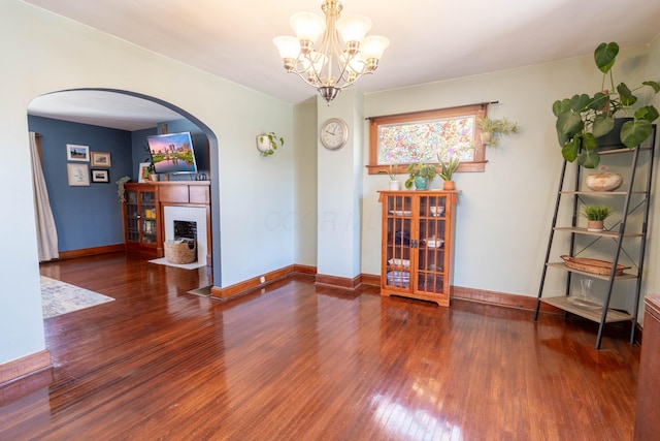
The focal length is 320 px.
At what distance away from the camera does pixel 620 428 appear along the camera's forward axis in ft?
5.74

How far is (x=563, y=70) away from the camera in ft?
10.5

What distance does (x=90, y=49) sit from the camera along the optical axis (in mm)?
2490

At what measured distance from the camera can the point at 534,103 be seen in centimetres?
334

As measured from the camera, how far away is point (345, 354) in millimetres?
2555

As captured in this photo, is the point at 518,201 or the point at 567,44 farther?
the point at 518,201

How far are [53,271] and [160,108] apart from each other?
3.07m

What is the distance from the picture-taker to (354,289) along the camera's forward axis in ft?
13.8

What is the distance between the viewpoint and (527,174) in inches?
135

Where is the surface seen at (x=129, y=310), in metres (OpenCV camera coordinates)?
(-2.17, 0.97, 3.48)

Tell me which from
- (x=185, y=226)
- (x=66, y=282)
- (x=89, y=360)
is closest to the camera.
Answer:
(x=89, y=360)

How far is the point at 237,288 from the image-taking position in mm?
3980

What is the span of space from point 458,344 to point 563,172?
1849 mm

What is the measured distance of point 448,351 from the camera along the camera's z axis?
2.60 meters

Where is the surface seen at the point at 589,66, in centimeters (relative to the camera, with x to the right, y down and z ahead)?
(249, -148, 309)

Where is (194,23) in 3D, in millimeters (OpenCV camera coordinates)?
(-1030, -1496, 2443)

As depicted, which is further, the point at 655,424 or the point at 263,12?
the point at 263,12

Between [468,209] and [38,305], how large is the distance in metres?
4.04

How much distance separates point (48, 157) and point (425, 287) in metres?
6.76

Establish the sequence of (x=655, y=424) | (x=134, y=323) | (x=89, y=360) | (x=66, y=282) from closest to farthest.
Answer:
(x=655, y=424)
(x=89, y=360)
(x=134, y=323)
(x=66, y=282)

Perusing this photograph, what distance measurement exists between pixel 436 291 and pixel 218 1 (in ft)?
11.0

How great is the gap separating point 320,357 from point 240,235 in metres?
2.05

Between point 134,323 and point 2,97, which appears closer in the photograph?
point 2,97
